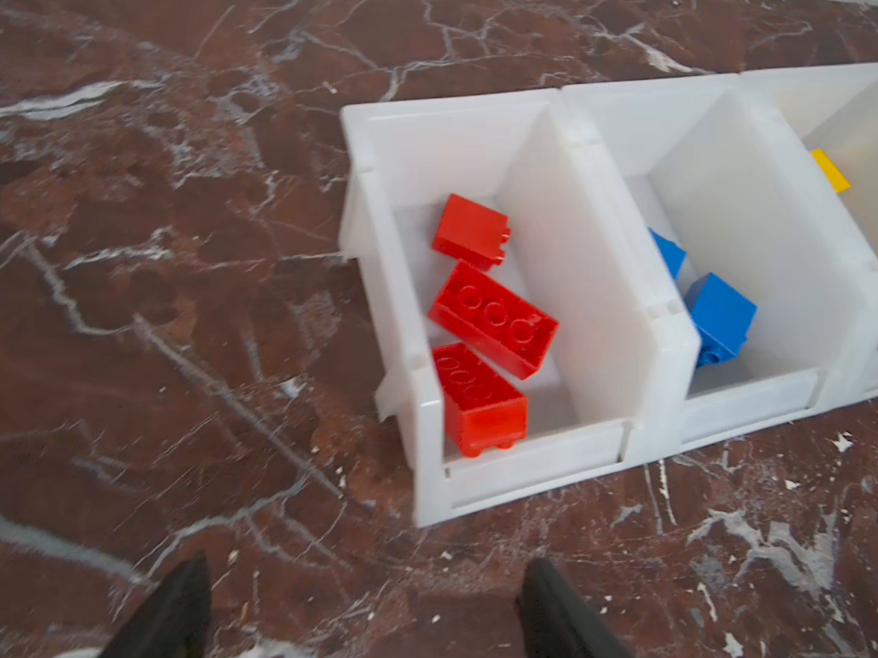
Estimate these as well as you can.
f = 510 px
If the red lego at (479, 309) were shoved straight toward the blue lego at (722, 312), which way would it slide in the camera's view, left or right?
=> right
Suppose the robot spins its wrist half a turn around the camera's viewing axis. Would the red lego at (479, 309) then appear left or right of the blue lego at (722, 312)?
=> right
